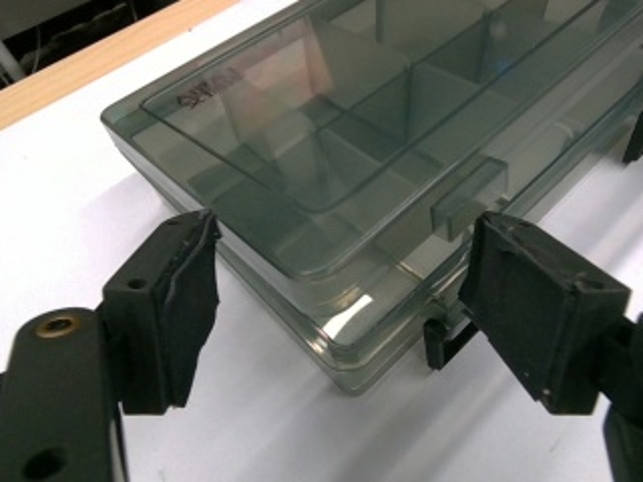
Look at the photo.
Relative to the camera, is pixel (147, 143) farther off than pixel (517, 133)? Reply YES or NO.
Answer: YES
Tell me the distance from the camera to pixel (224, 420). I need it in cm.
Answer: 13.4 cm
How far is pixel (523, 133) beyond pixel (31, 380) as seen from the camera in cm?
Answer: 6.7 cm
Answer this for the image: pixel (250, 231) closer to the camera than pixel (507, 384)? Reply YES or NO.
Answer: YES
What distance is there between pixel (523, 133) and pixel (31, 380) in cm?
Answer: 12.6 cm
